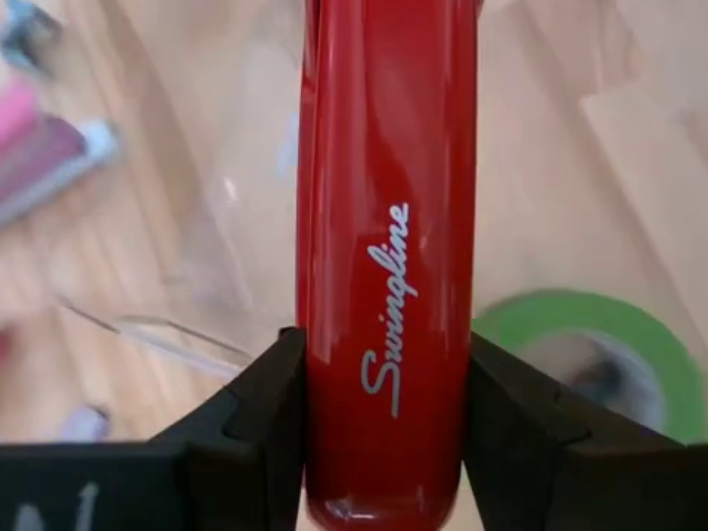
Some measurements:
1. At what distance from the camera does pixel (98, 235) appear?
About 0.352 meters.
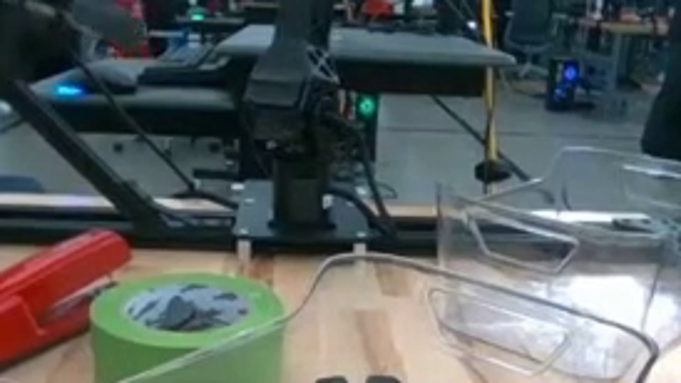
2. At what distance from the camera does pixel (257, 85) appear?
About 0.728 meters.
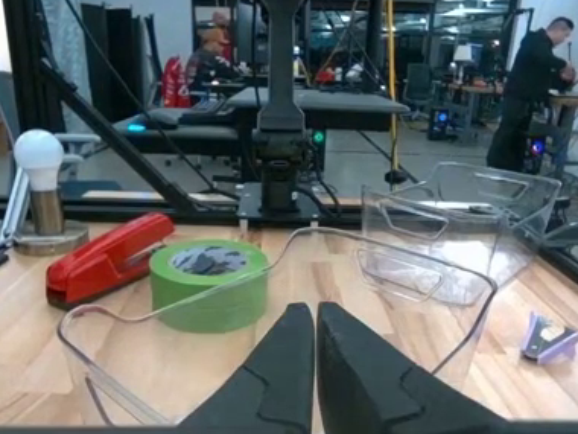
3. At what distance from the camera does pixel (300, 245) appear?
About 0.697 meters.
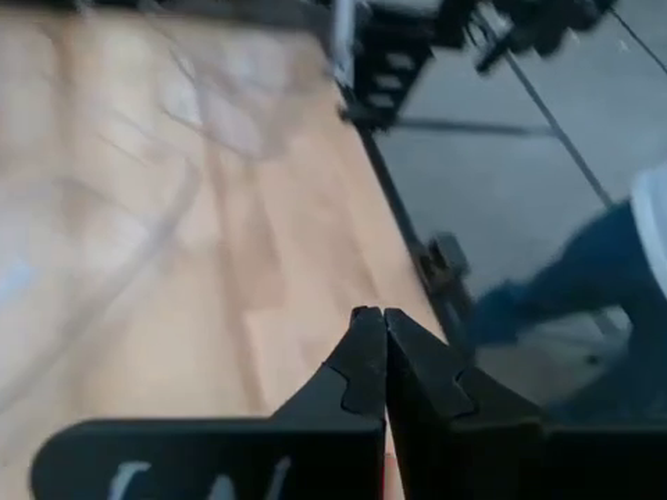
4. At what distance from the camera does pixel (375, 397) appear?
About 0.065 meters.
